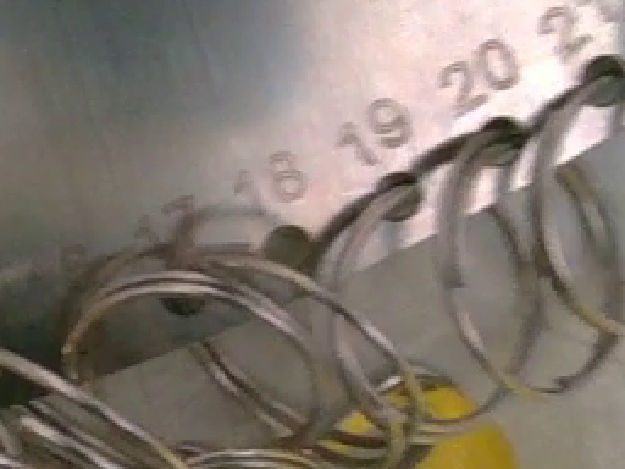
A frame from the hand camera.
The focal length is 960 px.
Q1. Looking at this photo, what's the depth of the spot at 411,91? Report lengths in centimetres. Tell me briefly.
A1. 8.4 centimetres or so.

Q2. Could you estimate how far the spot at 220,94 is from the camera? Report lengths in centimetres. Tell me briefly.
A2. The depth is 8.0 centimetres.

Q3. From the camera, how far is the spot at 54,142? Report lengths in centimetres. Tell me briefly.
A3. That's 7.8 centimetres.

